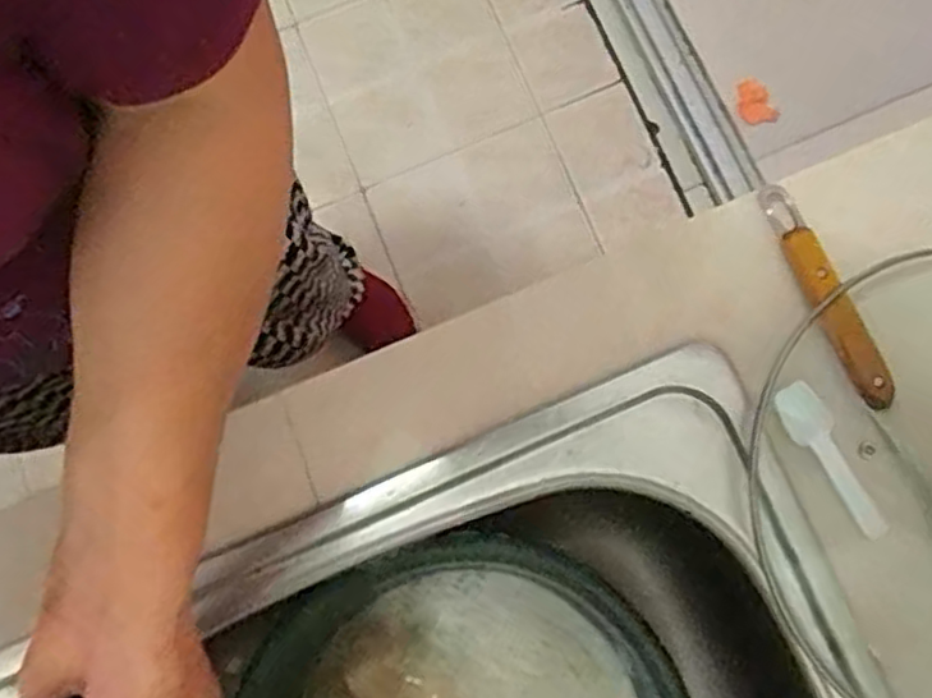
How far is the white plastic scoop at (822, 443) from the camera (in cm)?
44.0
